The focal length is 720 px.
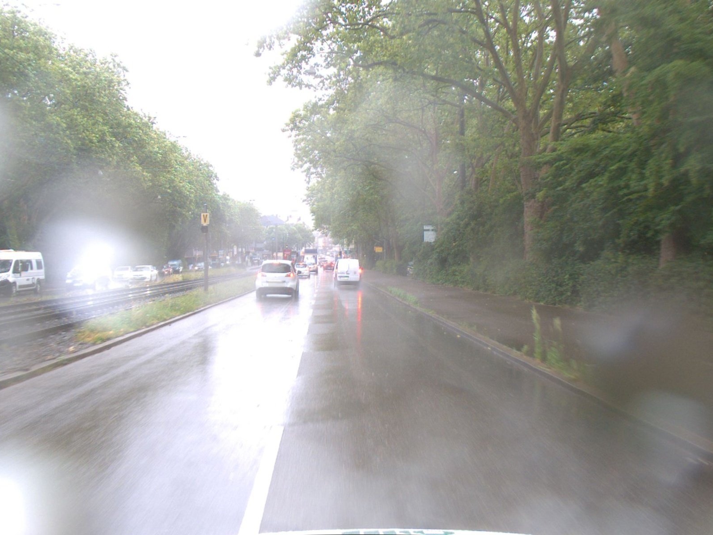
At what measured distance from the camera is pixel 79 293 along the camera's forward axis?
35.4 meters

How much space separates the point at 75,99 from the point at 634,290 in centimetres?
4685

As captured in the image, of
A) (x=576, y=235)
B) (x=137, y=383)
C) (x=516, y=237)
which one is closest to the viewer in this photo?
(x=137, y=383)

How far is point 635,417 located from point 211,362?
2245 cm

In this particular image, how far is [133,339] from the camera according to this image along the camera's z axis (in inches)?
569

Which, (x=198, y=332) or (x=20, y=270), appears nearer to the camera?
(x=198, y=332)

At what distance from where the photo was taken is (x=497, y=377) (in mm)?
10008

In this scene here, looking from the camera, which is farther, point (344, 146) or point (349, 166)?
point (349, 166)

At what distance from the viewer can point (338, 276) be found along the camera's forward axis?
146 feet

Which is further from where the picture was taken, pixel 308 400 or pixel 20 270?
pixel 20 270

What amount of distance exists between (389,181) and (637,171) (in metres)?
43.5

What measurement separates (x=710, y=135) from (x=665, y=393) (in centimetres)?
807

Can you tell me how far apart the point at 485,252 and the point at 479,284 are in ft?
9.93

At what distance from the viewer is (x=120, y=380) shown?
30.1 ft

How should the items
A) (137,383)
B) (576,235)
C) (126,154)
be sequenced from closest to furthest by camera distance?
1. (137,383)
2. (576,235)
3. (126,154)

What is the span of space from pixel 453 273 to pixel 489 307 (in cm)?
1853

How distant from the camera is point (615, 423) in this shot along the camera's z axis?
7.19 metres

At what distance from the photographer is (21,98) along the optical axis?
45358 mm

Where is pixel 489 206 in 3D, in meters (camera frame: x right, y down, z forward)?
(6.23, -2.73, 33.67)

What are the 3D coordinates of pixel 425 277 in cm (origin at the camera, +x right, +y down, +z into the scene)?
(513, 75, 5352)

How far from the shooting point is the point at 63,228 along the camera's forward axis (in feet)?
222

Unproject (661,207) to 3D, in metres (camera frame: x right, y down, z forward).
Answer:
(6.27, -1.18, 14.75)

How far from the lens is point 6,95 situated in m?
44.9
